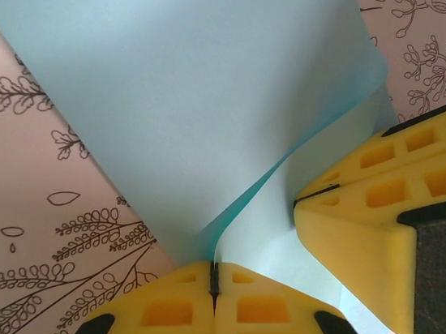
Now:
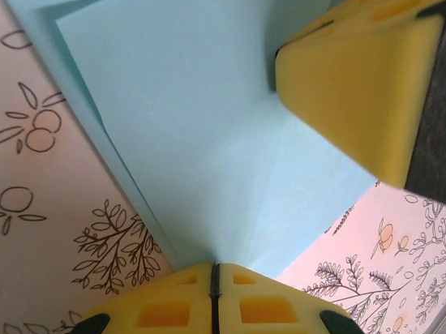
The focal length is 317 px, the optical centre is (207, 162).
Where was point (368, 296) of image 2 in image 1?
out of view
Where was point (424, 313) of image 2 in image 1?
out of view
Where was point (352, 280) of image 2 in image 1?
out of view
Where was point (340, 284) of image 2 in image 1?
out of view
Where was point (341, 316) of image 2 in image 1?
on the gripper
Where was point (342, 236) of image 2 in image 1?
hidden
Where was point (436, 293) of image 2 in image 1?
out of view
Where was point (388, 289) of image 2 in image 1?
out of view
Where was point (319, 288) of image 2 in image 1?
out of view
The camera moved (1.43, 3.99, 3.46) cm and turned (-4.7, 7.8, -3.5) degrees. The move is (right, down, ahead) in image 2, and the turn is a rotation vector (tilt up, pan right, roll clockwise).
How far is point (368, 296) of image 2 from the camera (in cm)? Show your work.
Same point in image 1: out of view, so can't triangulate
Depth by eye ≈ 14.9 cm
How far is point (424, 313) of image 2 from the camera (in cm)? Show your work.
Same point in image 1: out of view, so can't triangulate
Depth by eye ≈ 19.2 cm
